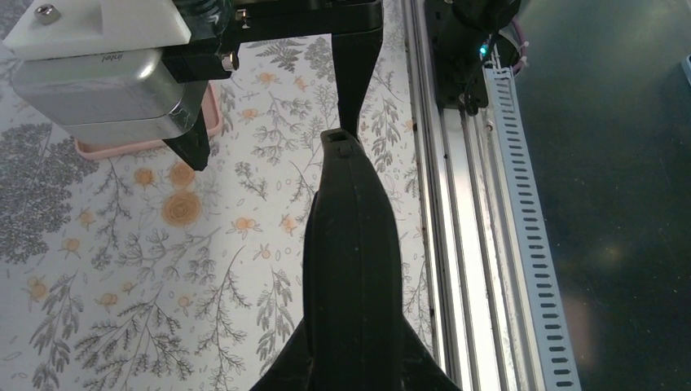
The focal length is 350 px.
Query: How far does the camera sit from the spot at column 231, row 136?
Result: Approximately 41 centimeters.
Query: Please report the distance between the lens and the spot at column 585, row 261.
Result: Approximately 41 centimeters.
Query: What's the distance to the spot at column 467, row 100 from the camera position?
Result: Approximately 46 centimeters.
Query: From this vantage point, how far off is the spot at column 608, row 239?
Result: Approximately 43 centimeters.
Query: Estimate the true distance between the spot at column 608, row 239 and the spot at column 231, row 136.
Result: Approximately 47 centimeters.
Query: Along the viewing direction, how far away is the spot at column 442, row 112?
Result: Approximately 47 centimeters.
